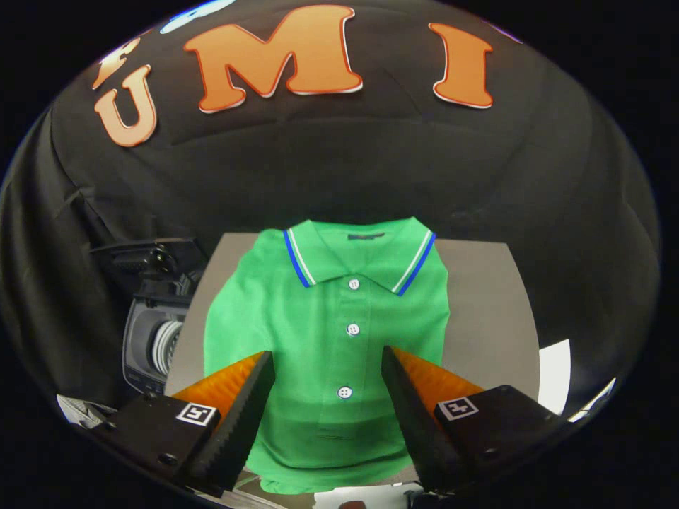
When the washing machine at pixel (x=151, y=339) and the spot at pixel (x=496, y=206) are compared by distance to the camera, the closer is the washing machine at pixel (x=151, y=339).
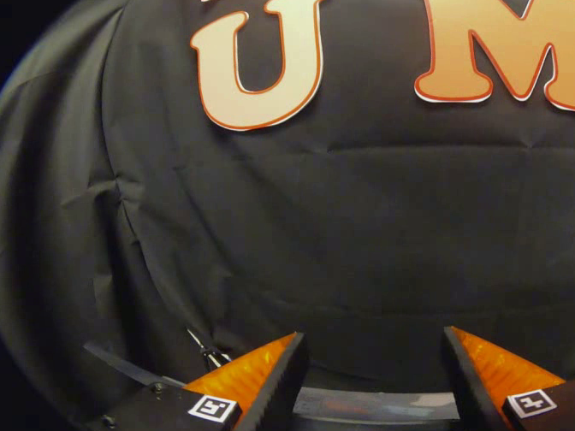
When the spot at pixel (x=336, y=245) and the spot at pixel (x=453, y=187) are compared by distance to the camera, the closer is the spot at pixel (x=453, y=187).
